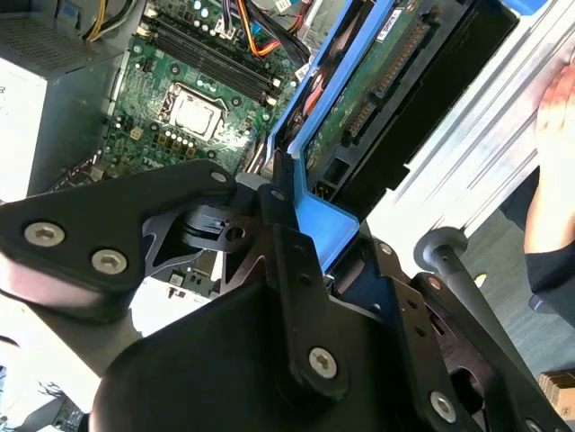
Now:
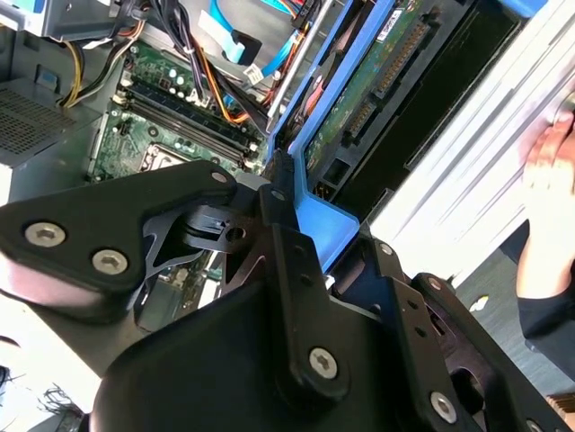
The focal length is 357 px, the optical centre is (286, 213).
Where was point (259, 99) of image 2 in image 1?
[286, 27]
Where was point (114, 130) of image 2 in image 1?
[136, 66]
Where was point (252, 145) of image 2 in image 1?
[276, 80]
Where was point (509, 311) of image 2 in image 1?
[508, 289]
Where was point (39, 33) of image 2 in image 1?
out of view
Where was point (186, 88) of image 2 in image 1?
[210, 22]
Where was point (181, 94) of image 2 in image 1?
[205, 28]
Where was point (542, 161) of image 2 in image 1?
[557, 98]
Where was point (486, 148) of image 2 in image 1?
[503, 90]
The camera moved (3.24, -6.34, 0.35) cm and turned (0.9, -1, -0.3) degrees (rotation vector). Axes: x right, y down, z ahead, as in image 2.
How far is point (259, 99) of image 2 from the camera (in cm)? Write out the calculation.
Match in image 1: (286, 27)
Lens distortion: small
With the camera's turn undone = (286, 27) rotated by (-0.9, 1, 0.3) degrees = (293, 34)
Parallax in y = 34 - 99 = -65 px
Pixels from centre = 34 - 213 = -179 px
Depth = (focal length * move down - pixels from centre * move ahead) / parallax = (357 * (-6.34) - (-179) * 0.35) / (-65) = (-2263.38 - (-62.65)) / (-65) = -2200.73 / (-65) = 33.9 cm
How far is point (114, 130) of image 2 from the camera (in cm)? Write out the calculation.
Match in image 1: (136, 66)
Lens distortion: small
With the camera's turn undone = (136, 66) rotated by (-0.9, 1, 0.3) degrees = (145, 73)
Parallax in y = 73 - 130 = -57 px
Pixels from centre = 73 - 213 = -140 px
Depth = (focal length * move down - pixels from centre * move ahead) / parallax = (357 * (-6.34) - (-140) * 0.35) / (-57) = (-2263.38 - (-49)) / (-57) = -2214.38 / (-57) = 38.8 cm
